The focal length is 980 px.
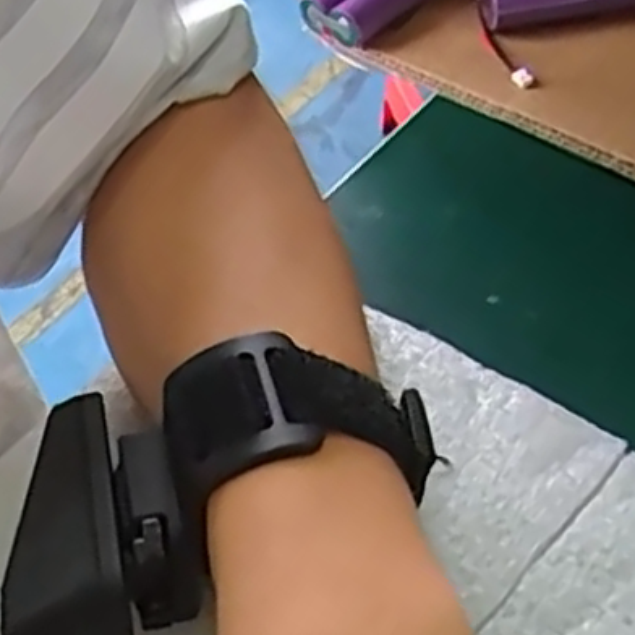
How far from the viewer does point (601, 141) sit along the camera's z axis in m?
0.36

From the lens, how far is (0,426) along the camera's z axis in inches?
13.90

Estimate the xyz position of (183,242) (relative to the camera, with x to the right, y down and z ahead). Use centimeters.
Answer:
(-3.5, -2.0, 25.6)

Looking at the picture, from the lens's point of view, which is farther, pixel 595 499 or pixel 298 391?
pixel 595 499

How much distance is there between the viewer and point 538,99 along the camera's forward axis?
37.5 cm

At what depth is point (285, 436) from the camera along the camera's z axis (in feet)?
0.68

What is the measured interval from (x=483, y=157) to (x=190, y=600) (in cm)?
20.9

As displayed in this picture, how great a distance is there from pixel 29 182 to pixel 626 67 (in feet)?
0.80

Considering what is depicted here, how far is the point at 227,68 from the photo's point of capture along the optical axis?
11.45 inches

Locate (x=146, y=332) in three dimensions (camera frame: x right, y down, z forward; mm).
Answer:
(-45, 4, 256)

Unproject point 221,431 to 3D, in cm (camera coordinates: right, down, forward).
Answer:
(-2.1, 2.5, 21.1)

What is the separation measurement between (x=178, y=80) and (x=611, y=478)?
161 millimetres

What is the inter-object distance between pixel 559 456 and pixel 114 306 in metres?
0.13

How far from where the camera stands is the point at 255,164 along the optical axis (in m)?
0.28

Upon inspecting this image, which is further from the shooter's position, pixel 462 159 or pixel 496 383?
pixel 462 159

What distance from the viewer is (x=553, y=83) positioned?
38.2 cm

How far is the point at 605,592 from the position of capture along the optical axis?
24.7 centimetres

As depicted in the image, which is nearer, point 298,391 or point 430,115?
point 298,391

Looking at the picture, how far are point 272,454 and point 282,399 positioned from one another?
1.3cm

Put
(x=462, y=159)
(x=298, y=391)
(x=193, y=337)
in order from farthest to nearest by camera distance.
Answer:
(x=462, y=159)
(x=193, y=337)
(x=298, y=391)

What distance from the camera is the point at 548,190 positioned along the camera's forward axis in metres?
0.36

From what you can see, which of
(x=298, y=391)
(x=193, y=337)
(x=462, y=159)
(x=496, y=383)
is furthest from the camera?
(x=462, y=159)
